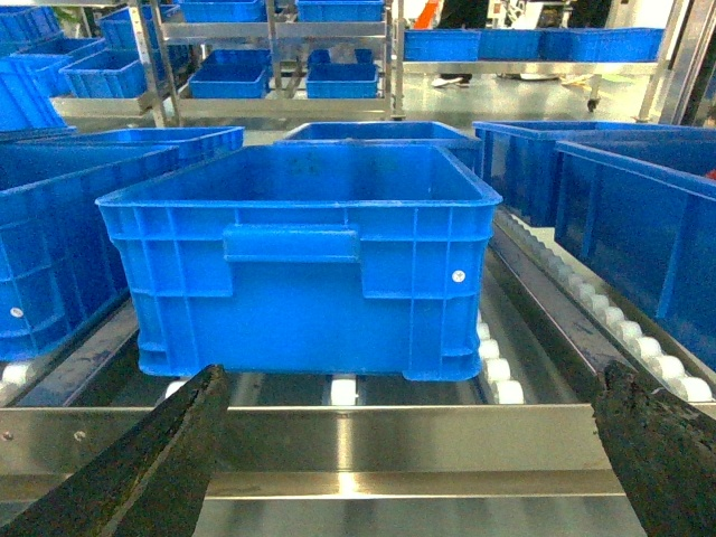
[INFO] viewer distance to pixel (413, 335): 14.9 inches
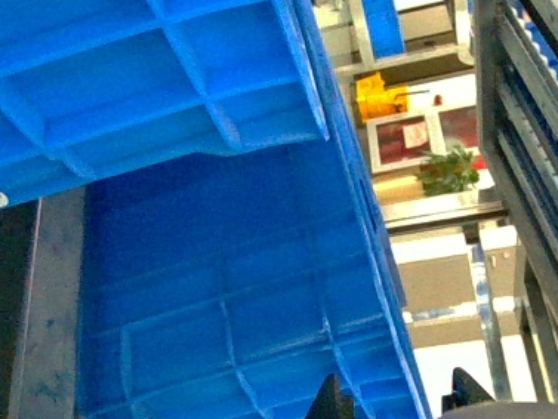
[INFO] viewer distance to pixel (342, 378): 12.3 inches
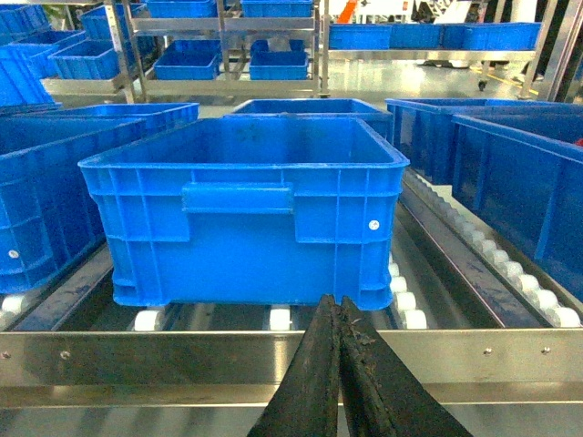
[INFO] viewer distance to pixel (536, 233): 19.8 inches
